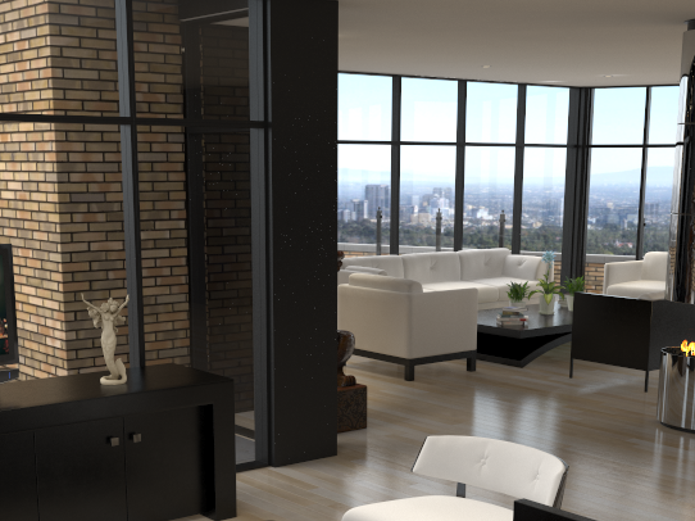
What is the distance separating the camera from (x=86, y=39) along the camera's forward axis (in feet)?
19.7

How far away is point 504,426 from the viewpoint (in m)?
7.95

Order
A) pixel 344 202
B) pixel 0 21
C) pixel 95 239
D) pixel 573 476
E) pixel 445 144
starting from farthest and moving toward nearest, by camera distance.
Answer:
pixel 445 144 → pixel 344 202 → pixel 573 476 → pixel 95 239 → pixel 0 21

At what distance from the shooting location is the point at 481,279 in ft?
42.6

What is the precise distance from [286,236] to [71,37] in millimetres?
1638

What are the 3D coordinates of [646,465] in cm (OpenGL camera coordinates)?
(186, -126, -692)

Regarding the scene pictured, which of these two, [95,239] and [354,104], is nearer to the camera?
[95,239]

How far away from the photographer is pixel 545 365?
1048 cm

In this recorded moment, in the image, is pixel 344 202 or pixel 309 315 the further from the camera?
pixel 344 202

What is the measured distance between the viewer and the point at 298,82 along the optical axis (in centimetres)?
675

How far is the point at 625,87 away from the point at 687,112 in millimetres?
6691

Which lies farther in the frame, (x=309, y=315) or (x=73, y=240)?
(x=309, y=315)

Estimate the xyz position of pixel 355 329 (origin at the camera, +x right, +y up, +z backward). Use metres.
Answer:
(0.07, -0.61, -10.16)

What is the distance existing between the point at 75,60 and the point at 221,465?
2191 millimetres

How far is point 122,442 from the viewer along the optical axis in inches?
215

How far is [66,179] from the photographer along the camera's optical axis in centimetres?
598

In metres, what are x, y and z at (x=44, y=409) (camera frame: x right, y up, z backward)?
(-1.38, -0.68, -5.11)

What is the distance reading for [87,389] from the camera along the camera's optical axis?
17.9ft

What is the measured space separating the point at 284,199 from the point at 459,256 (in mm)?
6407

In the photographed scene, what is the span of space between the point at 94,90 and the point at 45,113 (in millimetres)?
304

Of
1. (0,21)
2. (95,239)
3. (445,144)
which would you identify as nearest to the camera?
(0,21)

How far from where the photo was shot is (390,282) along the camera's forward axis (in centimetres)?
987

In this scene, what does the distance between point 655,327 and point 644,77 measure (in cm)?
452
